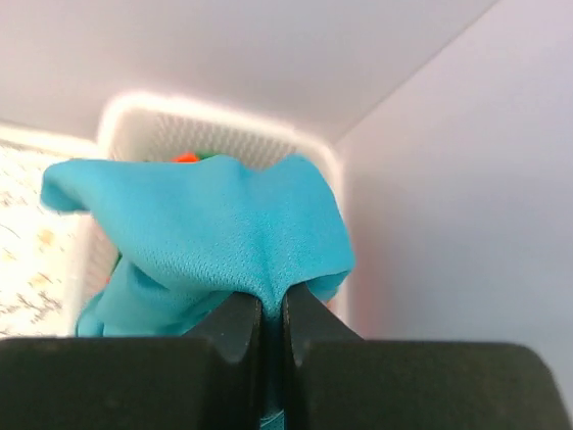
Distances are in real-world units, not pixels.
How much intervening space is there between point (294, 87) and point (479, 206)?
20.7 centimetres

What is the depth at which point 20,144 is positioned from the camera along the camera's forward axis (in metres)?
0.44

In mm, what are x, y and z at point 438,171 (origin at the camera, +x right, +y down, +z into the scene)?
(129, -37, 343)

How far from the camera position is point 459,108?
330mm

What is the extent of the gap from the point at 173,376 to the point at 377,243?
0.39m

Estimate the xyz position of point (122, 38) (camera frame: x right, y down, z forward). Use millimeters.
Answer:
(-141, -151, 338)

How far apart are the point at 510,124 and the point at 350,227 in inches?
8.03

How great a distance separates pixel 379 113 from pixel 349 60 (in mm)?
83

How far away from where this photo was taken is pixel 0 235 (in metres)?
0.40

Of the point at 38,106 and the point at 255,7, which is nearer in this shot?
the point at 255,7

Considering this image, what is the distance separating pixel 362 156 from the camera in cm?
45.0

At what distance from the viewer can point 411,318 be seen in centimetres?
35.4

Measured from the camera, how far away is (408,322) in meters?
0.36

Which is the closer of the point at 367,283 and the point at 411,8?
the point at 411,8

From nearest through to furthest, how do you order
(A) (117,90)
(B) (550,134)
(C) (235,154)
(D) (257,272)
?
(D) (257,272) → (B) (550,134) → (A) (117,90) → (C) (235,154)

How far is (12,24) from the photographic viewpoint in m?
0.32

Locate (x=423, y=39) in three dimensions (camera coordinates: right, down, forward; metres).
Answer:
(0.115, -0.148, 0.337)

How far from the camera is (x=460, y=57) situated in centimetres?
33.4

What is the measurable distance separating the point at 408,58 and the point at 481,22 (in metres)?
0.06

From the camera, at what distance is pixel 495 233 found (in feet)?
0.94

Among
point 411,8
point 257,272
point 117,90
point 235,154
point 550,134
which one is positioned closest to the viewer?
point 257,272

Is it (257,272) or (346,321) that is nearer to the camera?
(257,272)

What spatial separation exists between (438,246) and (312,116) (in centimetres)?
20.4
